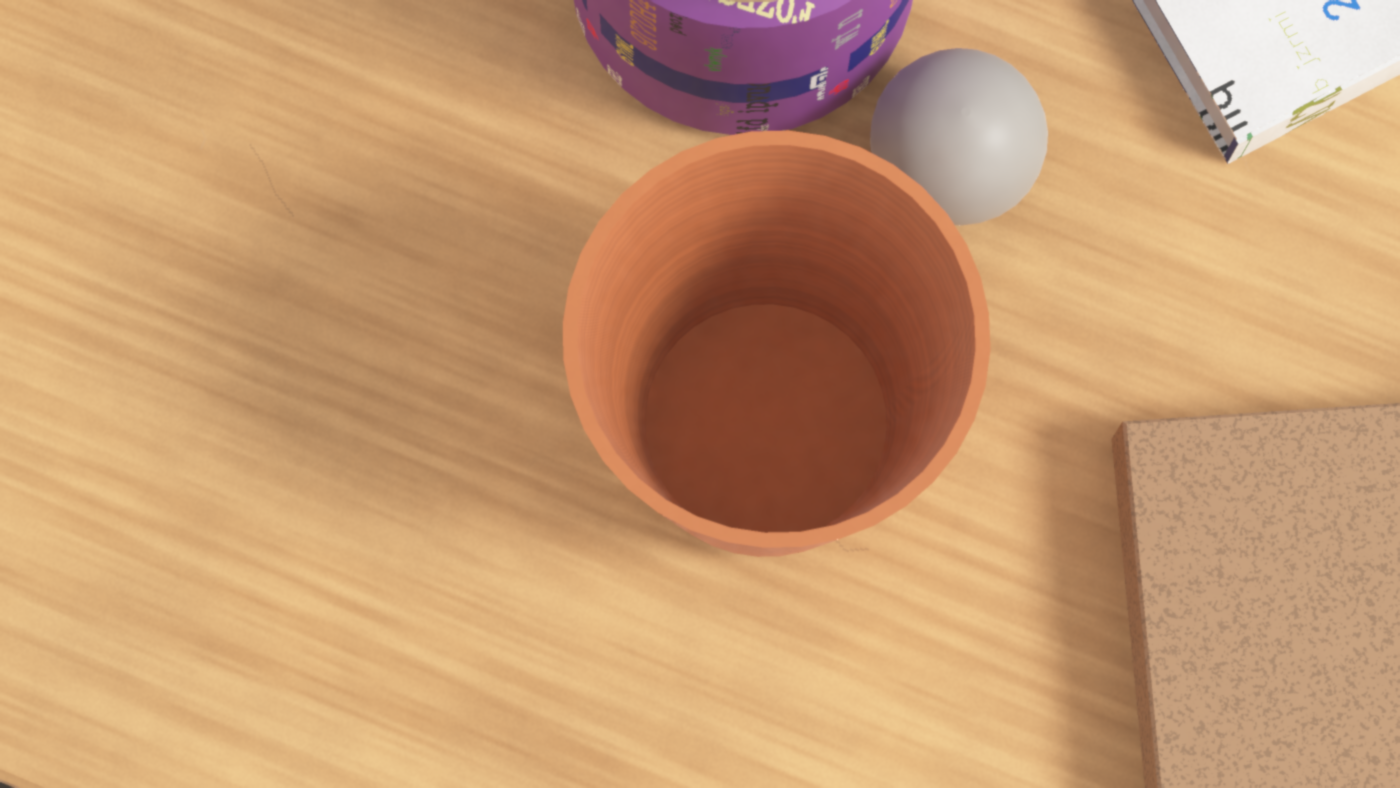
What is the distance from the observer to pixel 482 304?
80.1 centimetres

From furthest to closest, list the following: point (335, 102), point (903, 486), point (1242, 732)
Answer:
point (335, 102), point (1242, 732), point (903, 486)

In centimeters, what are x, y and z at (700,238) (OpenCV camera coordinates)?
(0.0, -3.3, 75.3)

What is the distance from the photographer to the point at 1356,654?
764 mm

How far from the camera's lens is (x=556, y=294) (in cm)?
80.2

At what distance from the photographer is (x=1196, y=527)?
2.525 ft

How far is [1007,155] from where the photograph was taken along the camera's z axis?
30.42 inches

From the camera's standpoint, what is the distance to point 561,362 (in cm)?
79.8

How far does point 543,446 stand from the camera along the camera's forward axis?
31.28 inches

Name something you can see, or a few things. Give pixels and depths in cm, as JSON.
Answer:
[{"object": "ball", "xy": [963, 131], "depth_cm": 76.9}]

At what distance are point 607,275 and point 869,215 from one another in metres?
0.057

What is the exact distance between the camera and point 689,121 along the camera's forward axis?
80.0cm

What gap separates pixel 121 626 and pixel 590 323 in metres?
0.142

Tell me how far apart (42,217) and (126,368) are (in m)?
0.041

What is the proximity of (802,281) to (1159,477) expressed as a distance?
0.090 m

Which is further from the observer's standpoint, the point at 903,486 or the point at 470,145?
the point at 470,145

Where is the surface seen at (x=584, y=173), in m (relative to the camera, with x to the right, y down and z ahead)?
(-0.027, -0.051, 0.808)

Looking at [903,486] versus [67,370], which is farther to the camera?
[67,370]
